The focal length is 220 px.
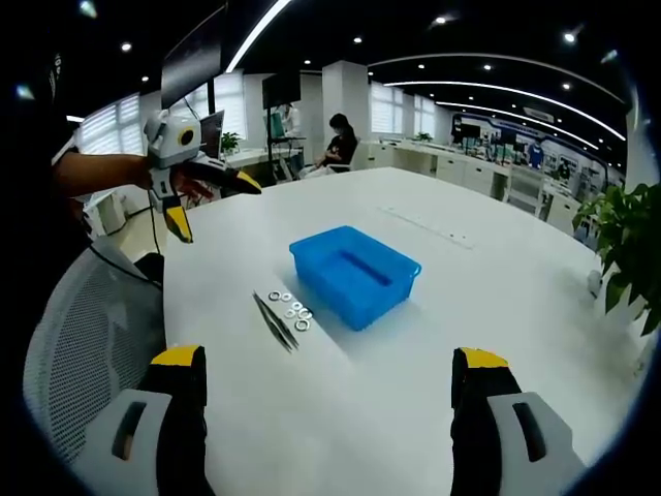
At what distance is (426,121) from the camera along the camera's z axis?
5.119 m

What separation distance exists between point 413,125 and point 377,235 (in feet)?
20.455

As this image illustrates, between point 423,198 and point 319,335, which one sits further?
point 423,198

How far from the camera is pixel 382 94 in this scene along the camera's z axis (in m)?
4.371

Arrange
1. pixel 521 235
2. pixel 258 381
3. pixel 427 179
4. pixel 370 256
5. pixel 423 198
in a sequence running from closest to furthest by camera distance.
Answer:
pixel 258 381, pixel 370 256, pixel 521 235, pixel 423 198, pixel 427 179

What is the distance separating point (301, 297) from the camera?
310 mm

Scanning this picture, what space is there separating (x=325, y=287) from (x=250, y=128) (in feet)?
14.227

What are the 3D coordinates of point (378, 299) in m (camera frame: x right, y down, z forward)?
(0.051, 0.052, 0.238)

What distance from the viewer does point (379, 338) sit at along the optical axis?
0.246 metres

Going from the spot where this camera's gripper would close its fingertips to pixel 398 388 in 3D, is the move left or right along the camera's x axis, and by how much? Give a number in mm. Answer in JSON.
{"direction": "right", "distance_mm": 63}

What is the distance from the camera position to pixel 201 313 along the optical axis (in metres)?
0.272

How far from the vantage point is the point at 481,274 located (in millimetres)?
341

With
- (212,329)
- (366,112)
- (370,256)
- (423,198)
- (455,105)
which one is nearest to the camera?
(212,329)

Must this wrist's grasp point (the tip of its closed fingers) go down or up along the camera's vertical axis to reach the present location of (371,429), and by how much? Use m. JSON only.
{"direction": "down", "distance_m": 0.101}

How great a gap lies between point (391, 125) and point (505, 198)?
13.584ft

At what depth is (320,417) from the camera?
16.3 centimetres

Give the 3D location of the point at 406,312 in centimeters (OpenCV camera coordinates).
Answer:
(10.0, 8.1, 27.9)

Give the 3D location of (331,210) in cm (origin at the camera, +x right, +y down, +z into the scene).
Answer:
(-0.6, -11.8, 59.8)

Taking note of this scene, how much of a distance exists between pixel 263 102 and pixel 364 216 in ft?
5.816

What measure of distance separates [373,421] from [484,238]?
505 millimetres

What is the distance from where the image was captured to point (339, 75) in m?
3.267

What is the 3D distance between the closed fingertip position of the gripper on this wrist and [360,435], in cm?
10.8

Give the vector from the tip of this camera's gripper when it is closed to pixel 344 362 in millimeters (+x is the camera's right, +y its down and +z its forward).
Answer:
(8, 58, 94)

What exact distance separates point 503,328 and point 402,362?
170 millimetres

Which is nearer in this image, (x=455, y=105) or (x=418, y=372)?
(x=418, y=372)

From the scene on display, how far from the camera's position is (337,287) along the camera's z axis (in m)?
0.252
